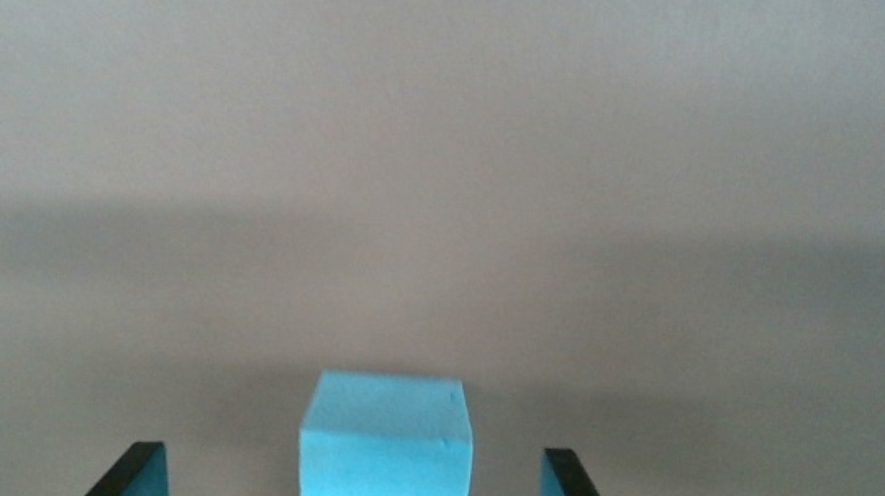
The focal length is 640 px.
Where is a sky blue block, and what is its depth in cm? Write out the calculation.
Pixel: (384, 485)
Opposite edges: (299, 480), (469, 494)
Size in pixels = sqrt((469 - 299)^2 + (494 - 480)^2) = 171 px
Physical size: about 5.6 cm
Depth = focal length * physical size / size in pixels = 640 * 5.6 / 171 = 21.0 cm
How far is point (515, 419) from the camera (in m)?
0.265
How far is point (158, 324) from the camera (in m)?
0.265
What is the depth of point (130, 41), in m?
0.239
